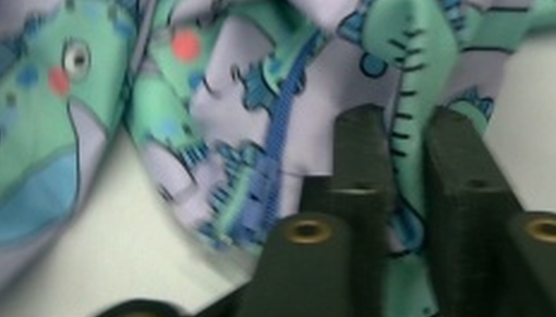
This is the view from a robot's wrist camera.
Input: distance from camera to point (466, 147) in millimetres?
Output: 81mm
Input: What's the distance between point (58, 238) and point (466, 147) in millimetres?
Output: 103mm
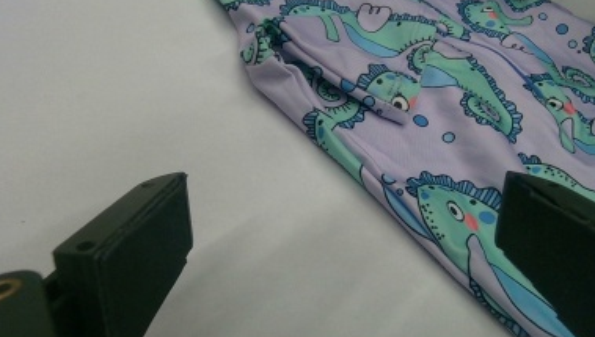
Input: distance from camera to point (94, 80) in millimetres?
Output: 156mm
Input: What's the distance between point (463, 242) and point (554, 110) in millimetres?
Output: 122mm
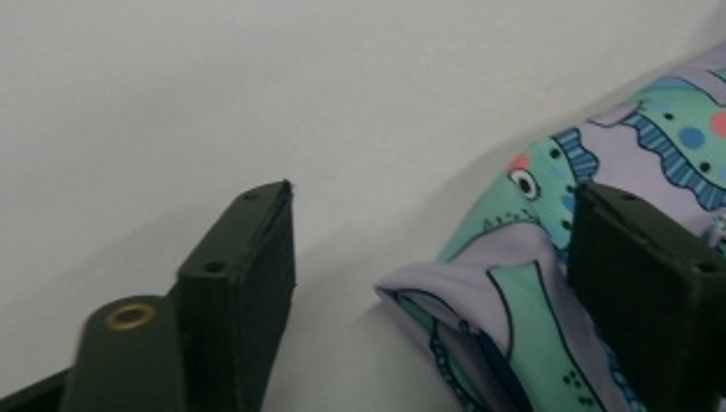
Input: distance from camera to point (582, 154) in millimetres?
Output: 125mm
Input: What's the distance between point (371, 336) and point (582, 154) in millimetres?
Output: 69mm
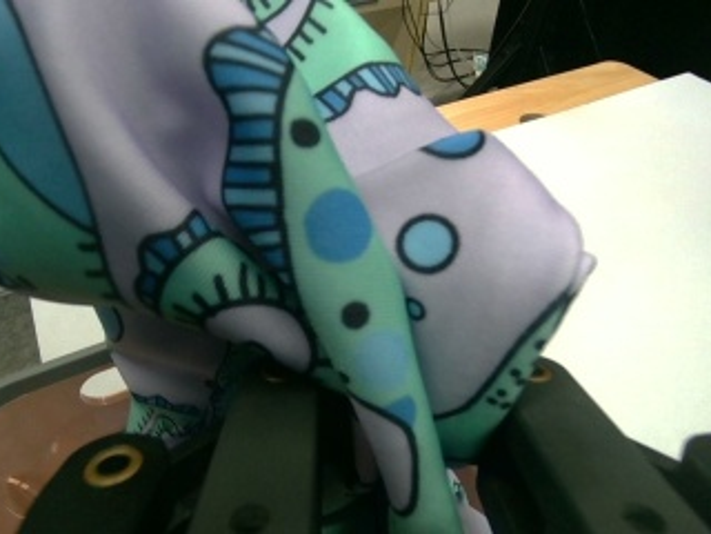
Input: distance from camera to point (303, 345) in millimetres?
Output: 67mm
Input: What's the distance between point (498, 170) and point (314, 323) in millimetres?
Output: 32mm
